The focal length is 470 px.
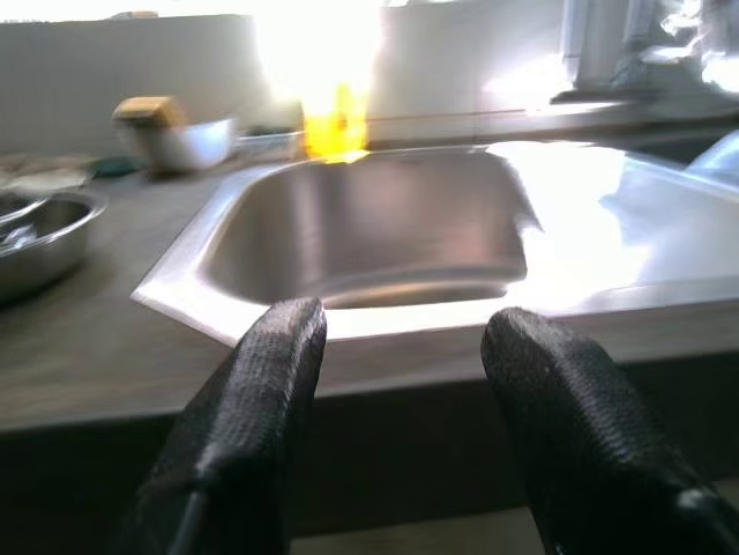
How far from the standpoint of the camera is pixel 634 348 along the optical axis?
0.176m

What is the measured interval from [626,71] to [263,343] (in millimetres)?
662

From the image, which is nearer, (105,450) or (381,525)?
(105,450)

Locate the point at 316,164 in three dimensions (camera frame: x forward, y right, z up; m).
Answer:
(0.598, -0.073, 0.145)

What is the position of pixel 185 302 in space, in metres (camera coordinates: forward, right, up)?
(0.242, -0.097, -0.012)

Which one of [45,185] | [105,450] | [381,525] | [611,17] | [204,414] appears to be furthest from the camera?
[611,17]

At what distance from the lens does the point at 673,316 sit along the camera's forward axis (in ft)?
0.636

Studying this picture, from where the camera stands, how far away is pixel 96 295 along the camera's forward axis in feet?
0.849

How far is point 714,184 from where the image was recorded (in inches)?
16.50

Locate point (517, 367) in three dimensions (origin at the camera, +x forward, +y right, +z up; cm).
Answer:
(8.5, 2.6, -1.6)

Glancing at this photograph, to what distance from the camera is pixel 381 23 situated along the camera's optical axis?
2.021 ft

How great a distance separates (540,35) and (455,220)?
0.902 feet

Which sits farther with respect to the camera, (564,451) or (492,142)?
(492,142)

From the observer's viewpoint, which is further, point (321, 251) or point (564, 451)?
point (321, 251)

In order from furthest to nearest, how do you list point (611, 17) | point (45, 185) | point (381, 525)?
point (611, 17)
point (45, 185)
point (381, 525)

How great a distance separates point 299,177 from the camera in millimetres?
581

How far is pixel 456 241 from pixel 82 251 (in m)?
0.482

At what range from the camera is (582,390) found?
66 millimetres

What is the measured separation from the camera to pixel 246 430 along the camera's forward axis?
5.8cm

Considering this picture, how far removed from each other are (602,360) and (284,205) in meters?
0.514

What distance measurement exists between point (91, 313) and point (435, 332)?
17.4 centimetres

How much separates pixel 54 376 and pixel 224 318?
7.0cm

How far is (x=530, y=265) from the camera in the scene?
638mm
